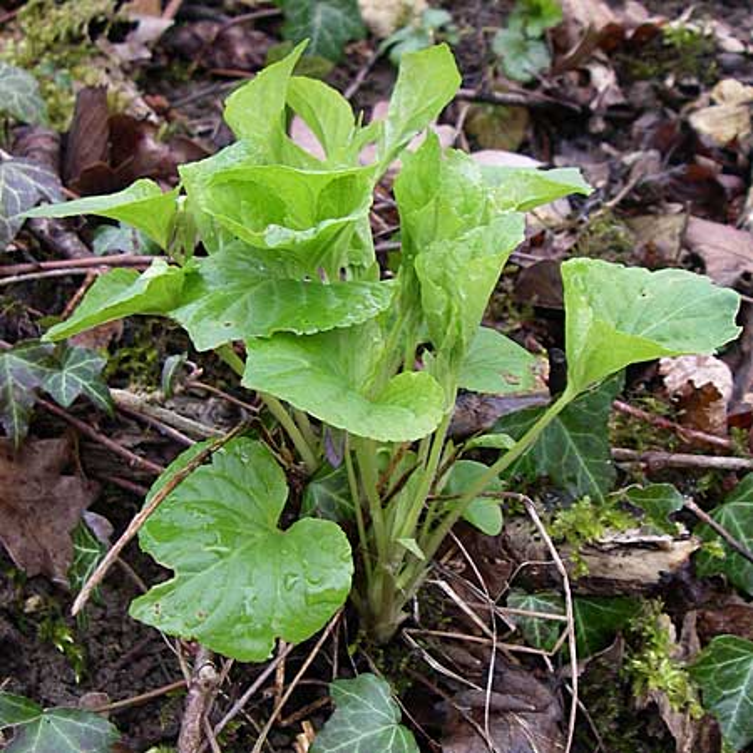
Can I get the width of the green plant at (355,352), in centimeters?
18 cm

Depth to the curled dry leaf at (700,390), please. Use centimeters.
56 cm

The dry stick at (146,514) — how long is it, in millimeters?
73 mm

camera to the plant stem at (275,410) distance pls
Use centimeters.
46 cm

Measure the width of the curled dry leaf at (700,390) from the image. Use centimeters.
2 cm

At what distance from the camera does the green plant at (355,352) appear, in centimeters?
43 cm

